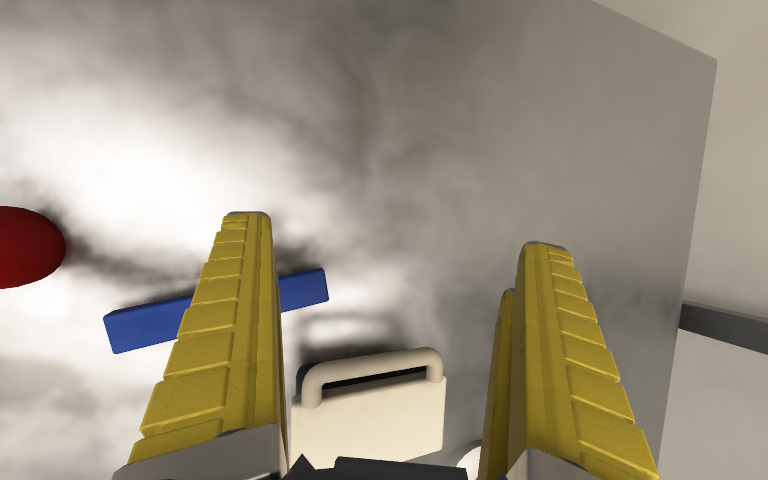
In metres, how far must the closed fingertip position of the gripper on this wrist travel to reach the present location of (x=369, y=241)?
0.081

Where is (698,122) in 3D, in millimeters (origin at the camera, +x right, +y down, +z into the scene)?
(425, -159, 371)

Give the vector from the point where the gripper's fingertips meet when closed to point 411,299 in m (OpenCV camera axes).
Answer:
(0.019, 0.041, 0.098)

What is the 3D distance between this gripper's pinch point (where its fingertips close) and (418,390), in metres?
0.108

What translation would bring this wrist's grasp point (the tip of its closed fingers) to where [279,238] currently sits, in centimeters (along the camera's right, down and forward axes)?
(-8.1, -1.2, 5.4)

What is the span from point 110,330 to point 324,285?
0.411 feet

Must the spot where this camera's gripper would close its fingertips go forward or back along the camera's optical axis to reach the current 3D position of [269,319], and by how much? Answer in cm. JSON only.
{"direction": "back", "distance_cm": 6.9}

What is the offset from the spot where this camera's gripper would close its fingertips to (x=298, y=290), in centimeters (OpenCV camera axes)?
(-6.6, 2.5, 5.1)

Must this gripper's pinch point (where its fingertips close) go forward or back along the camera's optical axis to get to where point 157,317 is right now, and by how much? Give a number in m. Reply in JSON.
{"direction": "forward", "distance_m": 0.022}

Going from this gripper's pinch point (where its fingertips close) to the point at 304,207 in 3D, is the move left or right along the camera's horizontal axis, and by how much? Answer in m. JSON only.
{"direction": "left", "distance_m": 0.064}

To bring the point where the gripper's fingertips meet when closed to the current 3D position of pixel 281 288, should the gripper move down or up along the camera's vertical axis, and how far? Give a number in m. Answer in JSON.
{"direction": "down", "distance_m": 0.023}

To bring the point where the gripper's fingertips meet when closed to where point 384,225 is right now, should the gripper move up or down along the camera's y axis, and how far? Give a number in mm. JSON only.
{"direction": "up", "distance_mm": 23}

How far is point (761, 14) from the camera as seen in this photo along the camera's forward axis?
18.86 inches

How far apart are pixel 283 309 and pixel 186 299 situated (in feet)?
0.193

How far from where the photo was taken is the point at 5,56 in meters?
0.144

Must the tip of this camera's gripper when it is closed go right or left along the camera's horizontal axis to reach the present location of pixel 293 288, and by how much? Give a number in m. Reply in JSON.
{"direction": "left", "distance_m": 0.070}

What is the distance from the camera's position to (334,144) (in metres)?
0.207

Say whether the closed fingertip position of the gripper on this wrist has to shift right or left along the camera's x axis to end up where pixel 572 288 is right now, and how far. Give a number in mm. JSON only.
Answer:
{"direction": "right", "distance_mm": 65}

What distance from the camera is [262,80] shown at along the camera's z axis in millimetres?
186
